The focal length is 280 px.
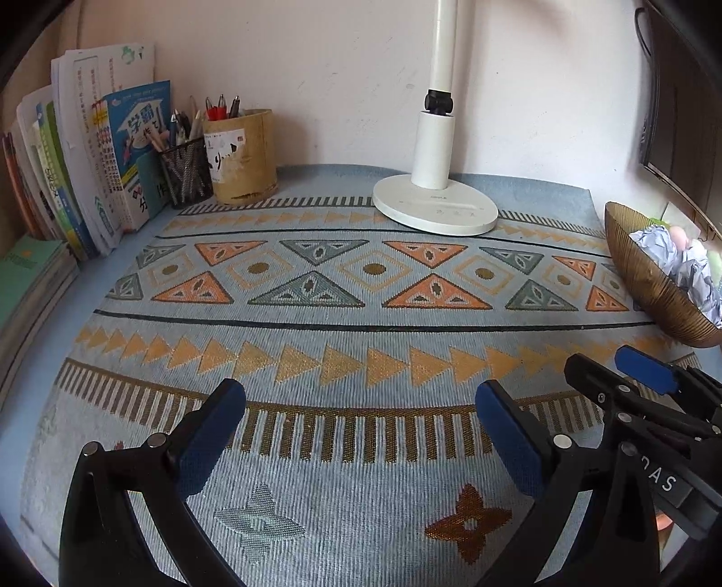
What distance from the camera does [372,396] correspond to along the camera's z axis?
14.5cm

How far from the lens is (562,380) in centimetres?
14.6

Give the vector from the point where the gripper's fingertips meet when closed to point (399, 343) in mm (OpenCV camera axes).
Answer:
(26, -8, 41)

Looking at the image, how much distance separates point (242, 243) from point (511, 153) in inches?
16.05

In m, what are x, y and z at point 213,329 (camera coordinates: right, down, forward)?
(-0.101, 0.020, 0.175)

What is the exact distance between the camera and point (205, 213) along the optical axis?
1.026ft

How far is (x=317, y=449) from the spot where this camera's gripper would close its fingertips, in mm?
43

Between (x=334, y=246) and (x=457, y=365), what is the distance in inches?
5.98

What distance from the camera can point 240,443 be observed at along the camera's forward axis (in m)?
0.120

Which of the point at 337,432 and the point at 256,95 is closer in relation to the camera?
the point at 337,432

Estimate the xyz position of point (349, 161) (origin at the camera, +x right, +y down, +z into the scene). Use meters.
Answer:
(-0.012, -0.208, 0.377)

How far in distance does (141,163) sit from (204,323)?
0.970 feet

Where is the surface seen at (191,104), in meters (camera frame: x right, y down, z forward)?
(-0.260, -0.307, 0.292)

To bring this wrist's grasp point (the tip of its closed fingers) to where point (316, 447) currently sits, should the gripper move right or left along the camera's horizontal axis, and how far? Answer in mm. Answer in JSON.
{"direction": "left", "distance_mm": 20}

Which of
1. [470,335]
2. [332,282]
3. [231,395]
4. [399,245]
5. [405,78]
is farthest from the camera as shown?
[405,78]

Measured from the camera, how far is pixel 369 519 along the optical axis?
0.097 meters

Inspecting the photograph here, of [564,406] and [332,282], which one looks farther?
[332,282]

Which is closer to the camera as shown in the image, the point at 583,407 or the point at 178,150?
the point at 583,407

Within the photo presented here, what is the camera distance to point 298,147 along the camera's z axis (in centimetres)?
36.0

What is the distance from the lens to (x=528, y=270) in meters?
0.234

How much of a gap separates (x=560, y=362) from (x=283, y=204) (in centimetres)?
33.1

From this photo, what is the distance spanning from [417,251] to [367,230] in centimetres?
5.7

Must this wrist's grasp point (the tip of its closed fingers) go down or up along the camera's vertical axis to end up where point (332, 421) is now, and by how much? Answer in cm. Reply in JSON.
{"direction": "down", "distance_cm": 2.7}

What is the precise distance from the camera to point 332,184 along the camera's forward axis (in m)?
0.360

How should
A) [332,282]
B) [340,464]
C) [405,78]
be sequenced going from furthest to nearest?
[405,78] → [332,282] → [340,464]

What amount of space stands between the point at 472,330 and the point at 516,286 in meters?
0.078

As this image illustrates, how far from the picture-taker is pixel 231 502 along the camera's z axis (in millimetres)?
97
